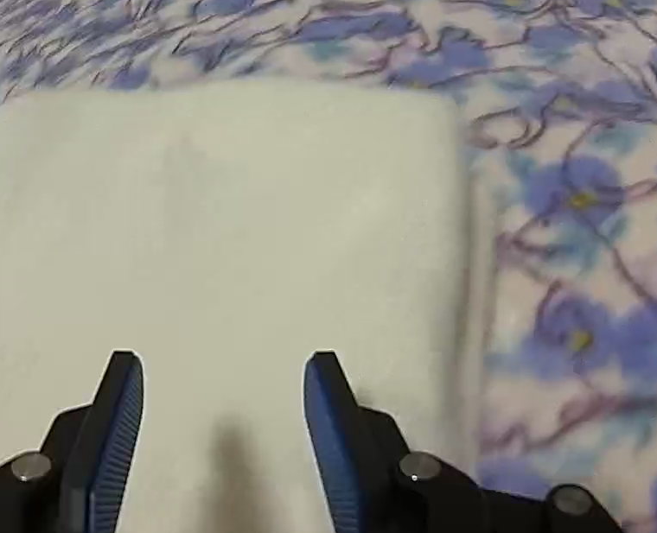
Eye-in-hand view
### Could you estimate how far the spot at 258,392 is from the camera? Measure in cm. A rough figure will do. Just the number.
16

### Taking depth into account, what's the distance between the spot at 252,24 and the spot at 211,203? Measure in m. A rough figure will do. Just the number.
0.25

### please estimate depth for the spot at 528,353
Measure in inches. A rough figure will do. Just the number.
8

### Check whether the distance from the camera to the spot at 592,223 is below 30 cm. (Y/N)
Y.

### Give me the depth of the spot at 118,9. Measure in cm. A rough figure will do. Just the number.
49

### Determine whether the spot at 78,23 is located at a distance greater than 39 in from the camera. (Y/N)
N.

